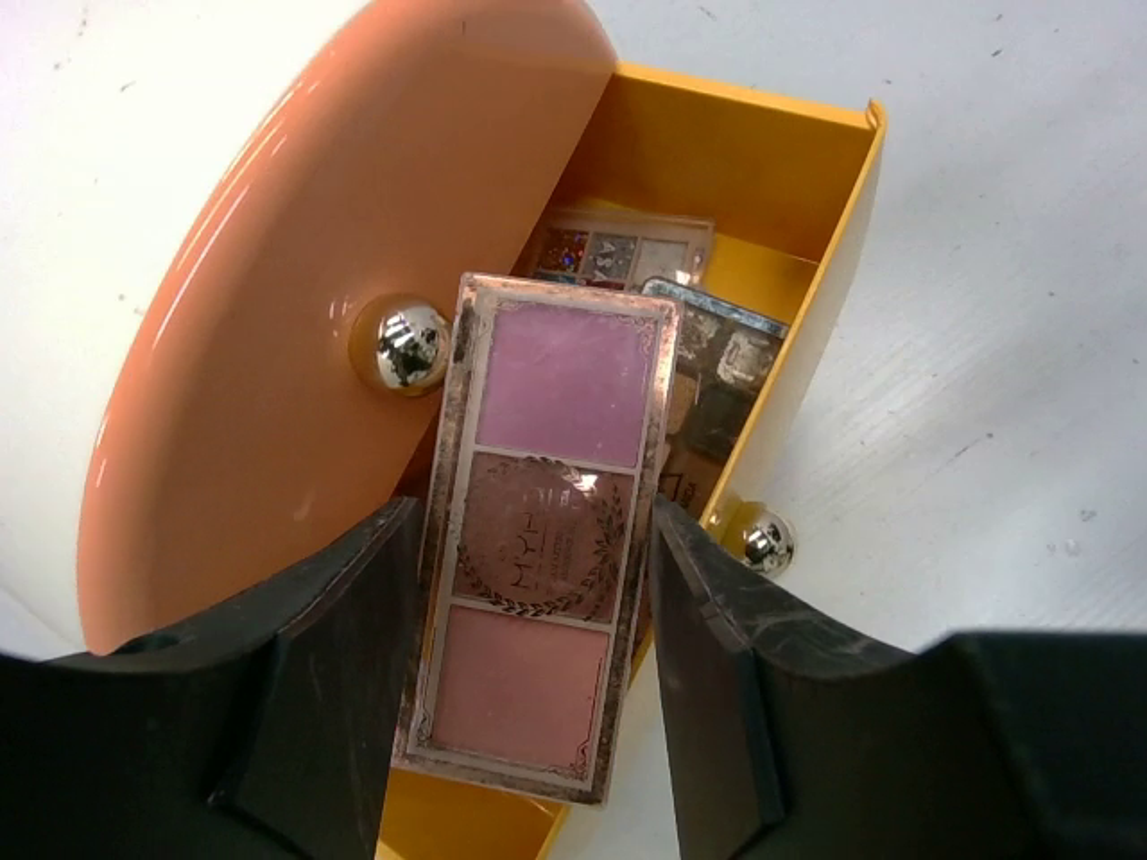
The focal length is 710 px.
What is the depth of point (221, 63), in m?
0.13
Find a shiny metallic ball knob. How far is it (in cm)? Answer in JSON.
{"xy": [400, 339], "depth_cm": 14.5}
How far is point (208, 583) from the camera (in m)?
0.14
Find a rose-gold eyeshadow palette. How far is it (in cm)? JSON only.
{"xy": [551, 430], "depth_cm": 14.3}
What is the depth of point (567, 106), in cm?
18.4
